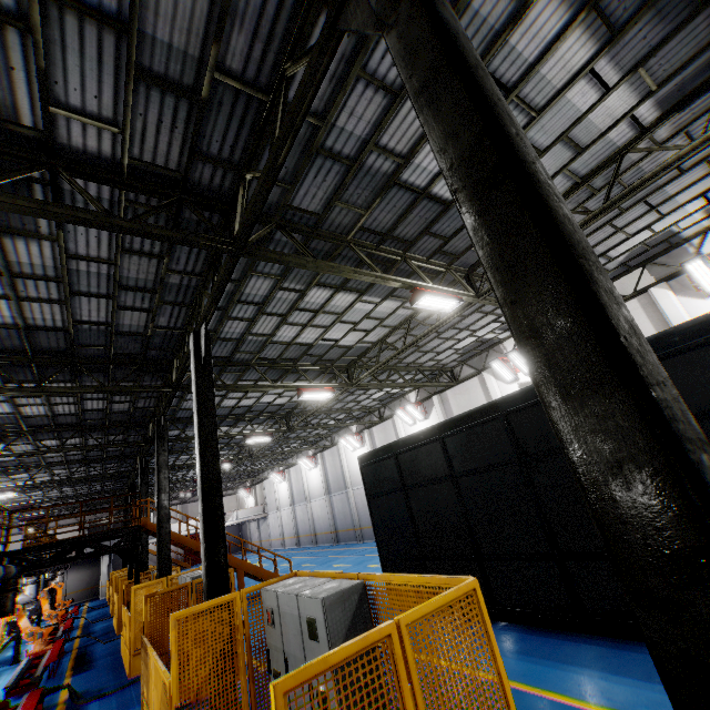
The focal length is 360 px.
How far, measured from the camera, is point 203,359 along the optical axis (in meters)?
8.84

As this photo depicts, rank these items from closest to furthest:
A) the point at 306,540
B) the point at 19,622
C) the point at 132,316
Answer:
the point at 132,316 < the point at 19,622 < the point at 306,540

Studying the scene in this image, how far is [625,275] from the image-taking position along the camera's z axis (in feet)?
47.5

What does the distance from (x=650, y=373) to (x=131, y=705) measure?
484 inches

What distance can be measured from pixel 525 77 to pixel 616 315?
670 centimetres

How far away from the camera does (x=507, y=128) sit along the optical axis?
6.95ft

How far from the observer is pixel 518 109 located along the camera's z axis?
6758mm

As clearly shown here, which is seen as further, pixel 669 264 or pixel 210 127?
pixel 669 264

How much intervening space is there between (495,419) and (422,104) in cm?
713

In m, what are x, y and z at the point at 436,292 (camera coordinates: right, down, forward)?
(2.23, -1.72, 9.73)

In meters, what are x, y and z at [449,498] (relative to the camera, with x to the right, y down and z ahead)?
(2.47, 3.73, 9.23)

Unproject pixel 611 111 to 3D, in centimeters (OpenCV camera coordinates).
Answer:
(526, -499, 727)

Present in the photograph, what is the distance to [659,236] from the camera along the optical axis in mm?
12516

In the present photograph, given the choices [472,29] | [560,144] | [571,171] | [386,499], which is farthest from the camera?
[386,499]

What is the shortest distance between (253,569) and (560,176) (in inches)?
744

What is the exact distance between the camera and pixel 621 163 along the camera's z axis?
8250 millimetres

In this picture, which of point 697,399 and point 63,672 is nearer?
point 697,399

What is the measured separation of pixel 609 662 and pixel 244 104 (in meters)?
10.4

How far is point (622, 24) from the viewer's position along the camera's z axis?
5.79 metres

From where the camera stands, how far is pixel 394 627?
8.73 feet

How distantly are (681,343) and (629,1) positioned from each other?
5.36m

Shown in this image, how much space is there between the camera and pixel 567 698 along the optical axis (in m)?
4.95

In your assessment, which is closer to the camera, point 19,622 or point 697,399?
point 697,399
